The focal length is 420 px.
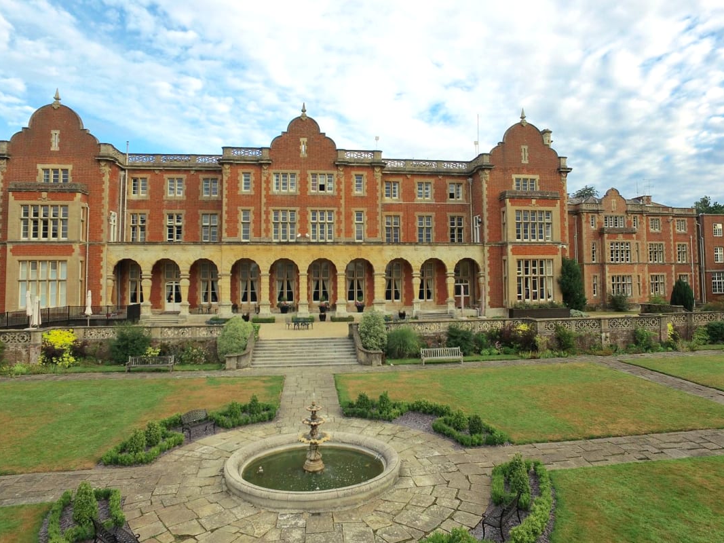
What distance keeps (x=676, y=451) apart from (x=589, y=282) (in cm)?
3583

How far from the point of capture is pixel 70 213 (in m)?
29.7

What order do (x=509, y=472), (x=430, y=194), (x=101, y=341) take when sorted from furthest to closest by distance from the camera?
(x=430, y=194), (x=101, y=341), (x=509, y=472)

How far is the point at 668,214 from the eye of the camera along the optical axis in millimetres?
45041

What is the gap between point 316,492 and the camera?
7279 millimetres

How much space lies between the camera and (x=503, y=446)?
10150 mm

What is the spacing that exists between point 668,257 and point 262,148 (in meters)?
43.5

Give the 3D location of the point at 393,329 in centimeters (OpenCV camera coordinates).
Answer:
(168, 305, 2203)

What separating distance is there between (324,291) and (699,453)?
27712 mm

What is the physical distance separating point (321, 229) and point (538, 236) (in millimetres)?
17760

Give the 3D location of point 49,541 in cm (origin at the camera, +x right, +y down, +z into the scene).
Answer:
(-430, 373, 583)

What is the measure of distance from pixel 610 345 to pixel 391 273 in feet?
56.7

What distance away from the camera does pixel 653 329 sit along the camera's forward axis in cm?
2382

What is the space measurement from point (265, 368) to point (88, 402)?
7386 millimetres

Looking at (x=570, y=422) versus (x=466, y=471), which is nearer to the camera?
(x=466, y=471)

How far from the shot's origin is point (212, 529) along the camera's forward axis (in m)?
6.66

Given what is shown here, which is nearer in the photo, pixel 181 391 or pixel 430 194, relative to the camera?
pixel 181 391

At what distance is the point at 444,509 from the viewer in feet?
23.8

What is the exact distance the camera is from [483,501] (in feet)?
24.6

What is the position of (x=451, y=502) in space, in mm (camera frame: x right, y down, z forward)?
(1611, 4151, 7503)

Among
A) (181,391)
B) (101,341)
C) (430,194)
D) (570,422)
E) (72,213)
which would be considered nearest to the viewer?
(570,422)

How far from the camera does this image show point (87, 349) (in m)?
20.5

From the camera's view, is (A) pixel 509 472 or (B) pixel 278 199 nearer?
(A) pixel 509 472
